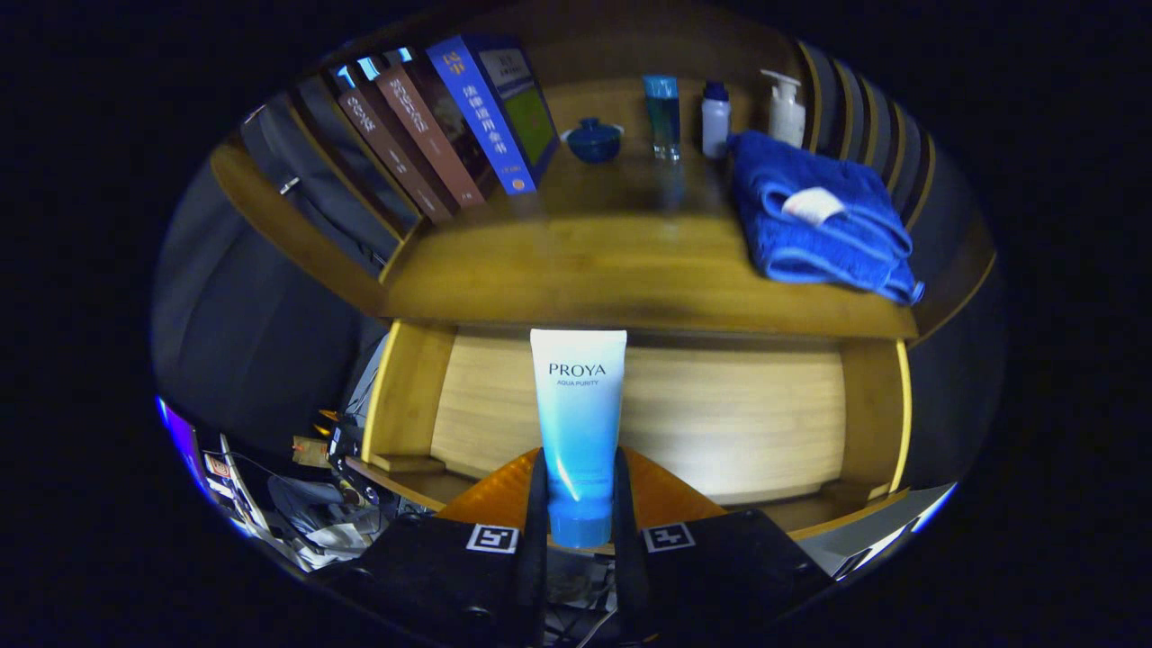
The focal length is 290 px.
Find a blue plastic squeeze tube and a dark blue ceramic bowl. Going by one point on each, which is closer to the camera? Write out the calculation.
Blue plastic squeeze tube: pixel (578, 500), depth ~ 12.2 cm
Dark blue ceramic bowl: pixel (594, 140), depth ~ 25.2 cm
Comparison: 12.2 < 25.2
Answer: blue plastic squeeze tube
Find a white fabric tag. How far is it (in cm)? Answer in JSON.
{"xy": [810, 203], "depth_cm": 13.6}
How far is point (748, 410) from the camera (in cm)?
25.3
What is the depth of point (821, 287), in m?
0.178
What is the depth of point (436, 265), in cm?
27.4
